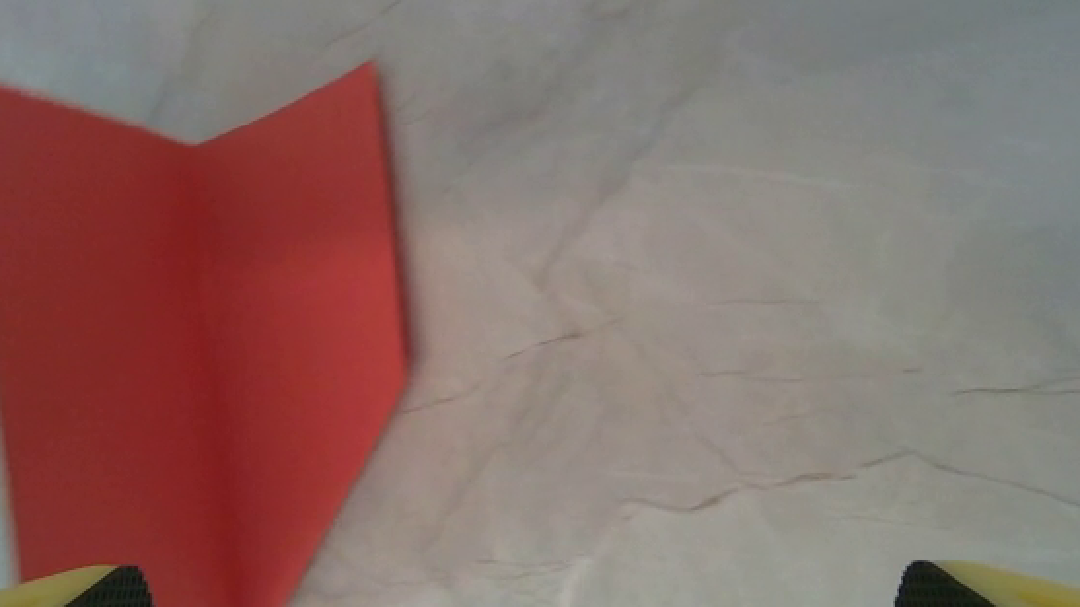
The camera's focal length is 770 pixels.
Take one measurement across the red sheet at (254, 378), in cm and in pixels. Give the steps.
True size ≈ 11.2 cm
Endpoints: (1, 420), (406, 353)
Apparent size = √((406 − 1)² + (420 − 353)²) = 411 px
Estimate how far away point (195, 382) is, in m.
0.266
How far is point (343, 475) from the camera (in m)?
0.251
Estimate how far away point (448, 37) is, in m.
0.221
